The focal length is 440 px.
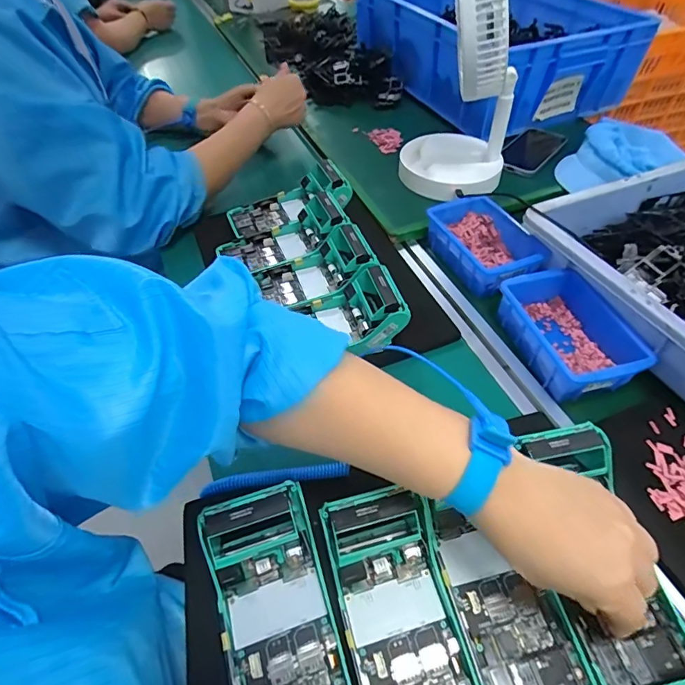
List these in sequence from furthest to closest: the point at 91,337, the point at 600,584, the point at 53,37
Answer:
the point at 53,37 > the point at 600,584 > the point at 91,337

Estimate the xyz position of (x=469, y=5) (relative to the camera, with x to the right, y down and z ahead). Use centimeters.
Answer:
(13.6, -36.2, 45.9)

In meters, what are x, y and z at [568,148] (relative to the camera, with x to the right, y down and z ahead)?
(0.361, -0.310, 0.696)

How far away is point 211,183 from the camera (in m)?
0.72

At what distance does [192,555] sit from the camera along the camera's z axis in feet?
1.24

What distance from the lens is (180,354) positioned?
0.811 feet

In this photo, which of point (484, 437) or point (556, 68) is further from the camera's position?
point (556, 68)

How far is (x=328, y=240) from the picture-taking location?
21.17 inches

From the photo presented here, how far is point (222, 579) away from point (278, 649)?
0.06 m

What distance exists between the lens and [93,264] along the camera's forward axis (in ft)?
0.79

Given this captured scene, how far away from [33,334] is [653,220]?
65.7cm

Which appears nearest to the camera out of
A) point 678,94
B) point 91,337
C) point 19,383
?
point 19,383

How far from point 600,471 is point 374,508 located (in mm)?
181

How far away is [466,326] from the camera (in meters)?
0.53

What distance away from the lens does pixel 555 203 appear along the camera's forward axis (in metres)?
0.55

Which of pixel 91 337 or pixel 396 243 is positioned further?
pixel 396 243

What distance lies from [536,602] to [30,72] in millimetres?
681

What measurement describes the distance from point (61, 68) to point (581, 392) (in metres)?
0.66

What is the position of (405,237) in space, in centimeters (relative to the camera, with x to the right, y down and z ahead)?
(8.9, -15.0, 62.0)

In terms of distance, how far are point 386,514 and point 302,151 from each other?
2.160 feet

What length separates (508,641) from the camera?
1.042 ft

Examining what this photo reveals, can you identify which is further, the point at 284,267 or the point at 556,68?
the point at 556,68

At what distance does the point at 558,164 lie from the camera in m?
0.68
